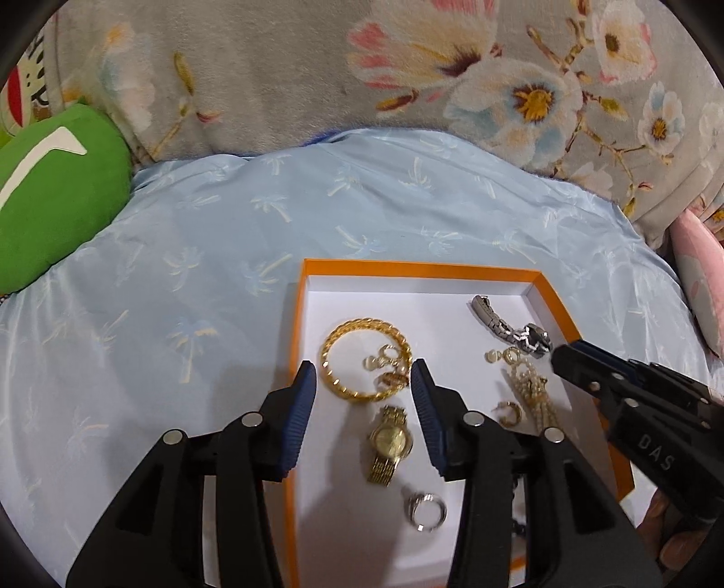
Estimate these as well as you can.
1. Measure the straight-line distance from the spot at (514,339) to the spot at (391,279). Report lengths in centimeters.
Approximately 10.7 centimeters
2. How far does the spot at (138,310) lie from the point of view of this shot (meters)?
Approximately 0.171 meters
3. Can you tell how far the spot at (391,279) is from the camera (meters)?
Approximately 0.206 meters
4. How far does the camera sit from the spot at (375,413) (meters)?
Approximately 0.149 meters
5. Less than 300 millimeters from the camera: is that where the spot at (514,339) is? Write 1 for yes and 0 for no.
1
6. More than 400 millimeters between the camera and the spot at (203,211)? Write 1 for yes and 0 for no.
0
